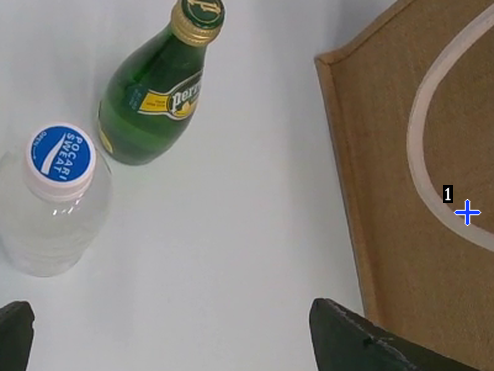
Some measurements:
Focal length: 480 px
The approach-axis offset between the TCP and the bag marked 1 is 161 mm.
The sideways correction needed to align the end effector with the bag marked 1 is 215 mm to the right.
